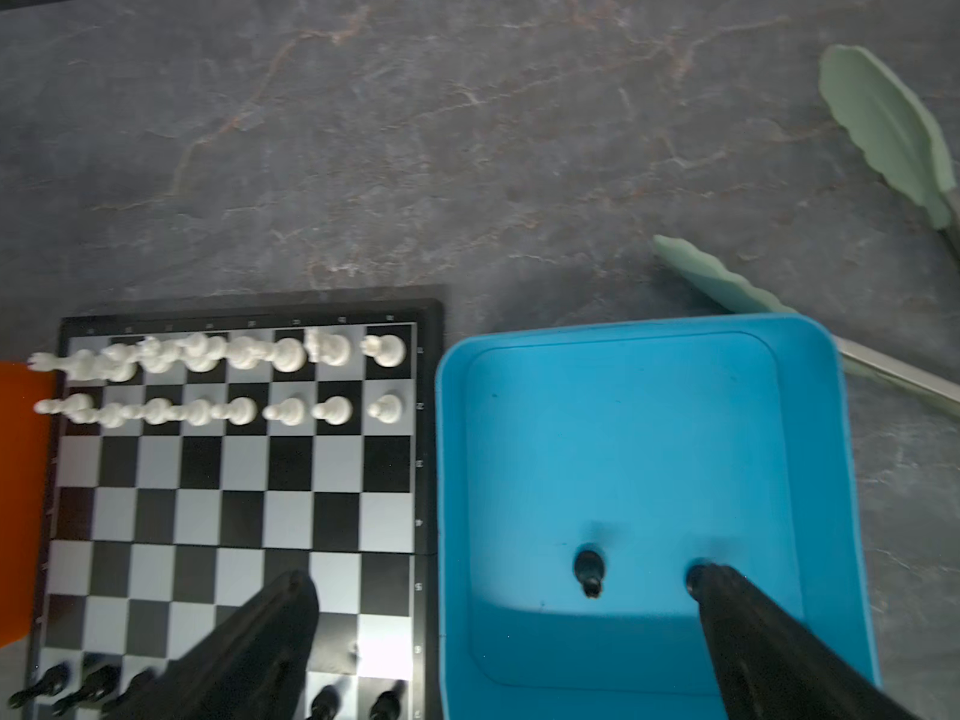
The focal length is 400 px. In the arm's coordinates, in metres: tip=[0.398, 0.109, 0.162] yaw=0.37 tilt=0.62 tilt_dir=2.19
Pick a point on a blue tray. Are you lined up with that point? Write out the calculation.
Blue tray: pixel (648, 441)
Going straight down, the gripper lands at: (544, 482)
Error right in the image ≈ 0.060 m
Error up in the image ≈ 0.023 m
Image right, in the arm's axes = (cos(yaw), sin(yaw)) = (cos(0.37), sin(0.37)) = (0.932, 0.362)
Image up, in the arm's axes = (-sin(yaw), cos(yaw)) = (-0.362, 0.932)
Move = error right × image right + error up × image up = 0.060 × (0.932, 0.362) + 0.023 × (-0.362, 0.932) = (0.048, 0.043) m
New position = tip + move = (0.398, 0.109) + (0.048, 0.043) = (0.446, 0.152) m
Distance to move = √(0.048² + 0.043²) = 0.064 m
Lined up (within 0.02 m)? 0.064 ≥ 0.02, so no
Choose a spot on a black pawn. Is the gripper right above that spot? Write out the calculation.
Black pawn: pixel (48, 686)
Going straight down, the gripper lands at: (544, 482)
Error right in the image ≈ -0.308 m
Error up in the image ≈ -0.120 m
Image right, in the arm's axes = (cos(yaw), sin(yaw)) = (cos(0.37), sin(0.37)) = (0.932, 0.362)
Image up, in the arm's axes = (-sin(yaw), cos(yaw)) = (-0.362, 0.932)
Move = error right × image right + error up × image up = -0.308 × (0.932, 0.362) + (-0.120) × (-0.362, 0.932) = (-0.244, -0.223) m
New position = tip + move = (0.398, 0.109) + (-0.244, -0.223) = (0.154, -0.114) m
Distance to move = √((-0.244)² + (-0.223)²) = 0.331 m
Lined up (within 0.02 m)? 0.331 ≥ 0.02, so no
